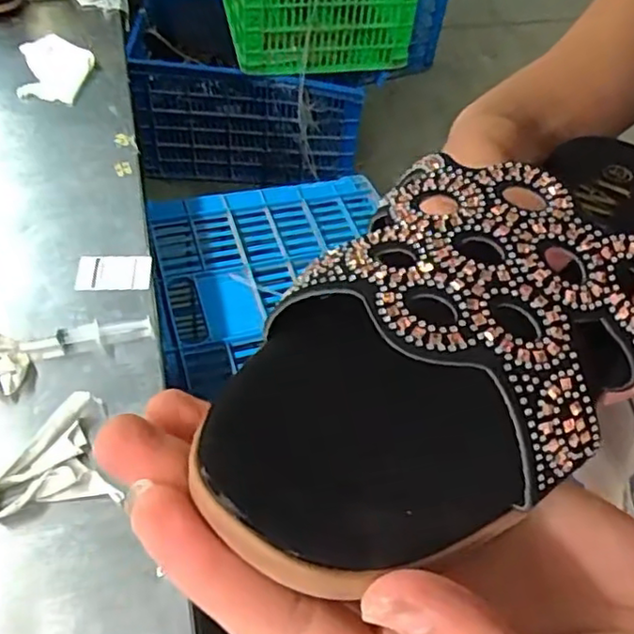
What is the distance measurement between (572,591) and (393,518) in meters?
0.063

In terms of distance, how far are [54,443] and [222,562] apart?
0.486m

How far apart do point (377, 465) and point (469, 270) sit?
0.184 ft

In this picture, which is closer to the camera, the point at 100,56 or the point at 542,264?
the point at 542,264

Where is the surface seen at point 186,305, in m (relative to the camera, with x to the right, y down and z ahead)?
(-0.172, -0.015, 0.839)

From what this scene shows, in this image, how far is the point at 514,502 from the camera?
0.538 feet

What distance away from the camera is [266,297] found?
870 mm

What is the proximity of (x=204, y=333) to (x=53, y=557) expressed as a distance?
34.3 centimetres

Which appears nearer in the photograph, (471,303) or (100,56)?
(471,303)

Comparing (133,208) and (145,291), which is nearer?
(145,291)

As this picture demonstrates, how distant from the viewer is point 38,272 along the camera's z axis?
0.720m

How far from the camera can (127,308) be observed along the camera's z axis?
698 mm

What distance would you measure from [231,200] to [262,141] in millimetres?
1083

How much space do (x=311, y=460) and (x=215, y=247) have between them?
0.791 metres

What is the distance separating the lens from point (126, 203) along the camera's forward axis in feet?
2.646

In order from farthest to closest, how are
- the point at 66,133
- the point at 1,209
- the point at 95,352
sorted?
the point at 66,133
the point at 1,209
the point at 95,352

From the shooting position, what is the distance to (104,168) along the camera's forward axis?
0.855 m

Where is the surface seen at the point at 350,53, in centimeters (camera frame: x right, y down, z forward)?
(9.2, -72.2, 173.5)

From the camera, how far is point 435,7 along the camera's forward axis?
233.8 cm

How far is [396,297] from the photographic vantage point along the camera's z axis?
0.167 metres

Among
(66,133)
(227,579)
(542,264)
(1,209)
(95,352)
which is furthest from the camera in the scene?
(66,133)

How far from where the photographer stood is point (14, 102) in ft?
3.029

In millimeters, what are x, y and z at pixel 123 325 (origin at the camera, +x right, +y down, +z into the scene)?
(-207, 9, 679)
